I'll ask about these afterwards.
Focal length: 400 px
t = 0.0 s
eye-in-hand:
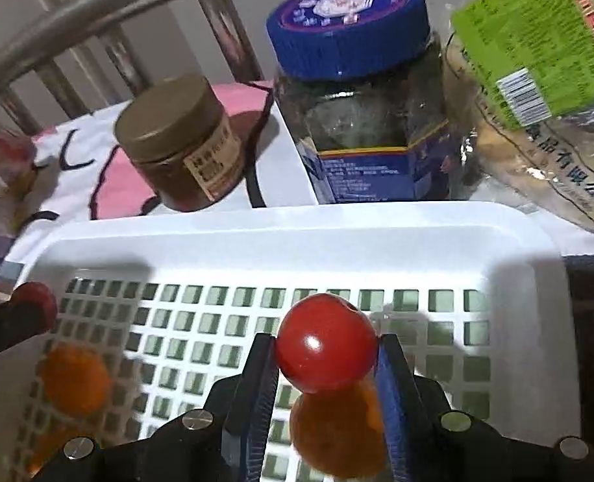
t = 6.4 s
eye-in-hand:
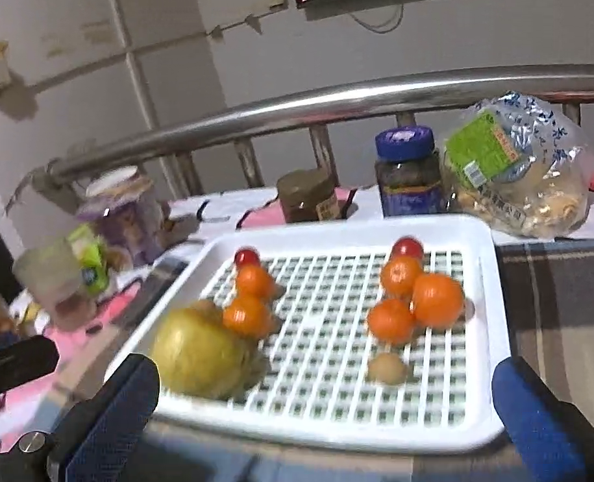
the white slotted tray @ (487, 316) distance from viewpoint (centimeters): 26.1
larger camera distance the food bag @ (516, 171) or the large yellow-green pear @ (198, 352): food bag
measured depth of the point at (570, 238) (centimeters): 35.6
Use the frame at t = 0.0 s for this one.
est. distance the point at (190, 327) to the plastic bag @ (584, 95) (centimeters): 21.7
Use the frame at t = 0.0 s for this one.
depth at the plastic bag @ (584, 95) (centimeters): 12.9
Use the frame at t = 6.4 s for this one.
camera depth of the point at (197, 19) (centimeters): 160.3
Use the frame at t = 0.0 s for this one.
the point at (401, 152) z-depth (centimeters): 15.0
